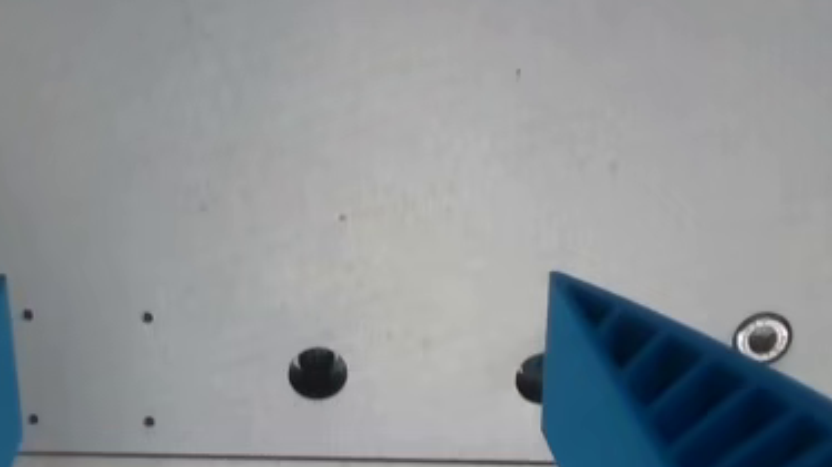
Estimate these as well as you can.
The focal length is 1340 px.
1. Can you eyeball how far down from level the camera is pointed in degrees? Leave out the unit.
67
